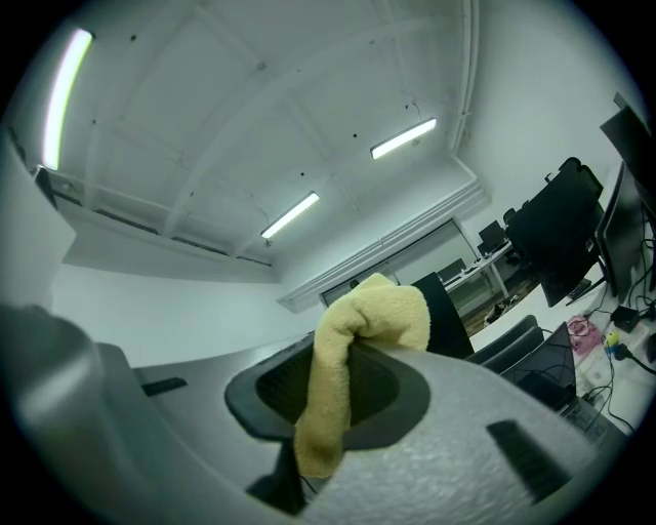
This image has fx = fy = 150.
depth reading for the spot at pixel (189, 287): 7.3 feet
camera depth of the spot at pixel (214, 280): 9.3 feet
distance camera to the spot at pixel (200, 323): 6.8 feet
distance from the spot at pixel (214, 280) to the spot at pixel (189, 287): 2.0 feet
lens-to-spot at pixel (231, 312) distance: 9.1 feet
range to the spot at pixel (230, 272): 10.9 feet
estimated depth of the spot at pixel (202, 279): 8.5 feet
